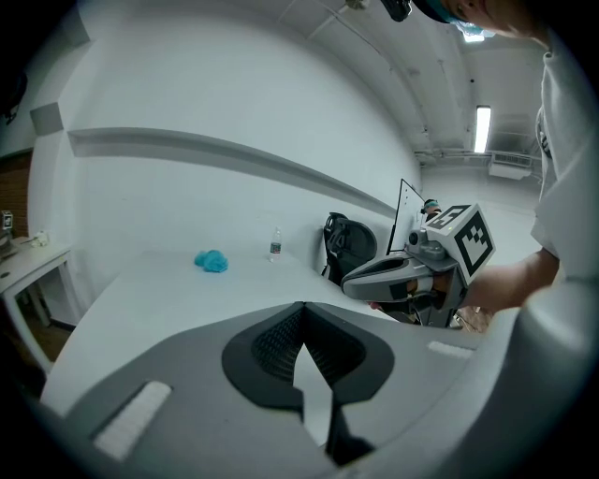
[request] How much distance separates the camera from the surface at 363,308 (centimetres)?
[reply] 52.0 centimetres
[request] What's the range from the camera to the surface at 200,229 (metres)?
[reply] 0.855 metres
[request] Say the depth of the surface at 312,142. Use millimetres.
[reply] 1058 millimetres
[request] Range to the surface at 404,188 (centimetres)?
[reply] 145.0 centimetres
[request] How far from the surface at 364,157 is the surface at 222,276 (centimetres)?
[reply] 181.1 centimetres
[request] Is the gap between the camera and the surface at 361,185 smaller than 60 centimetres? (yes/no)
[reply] no
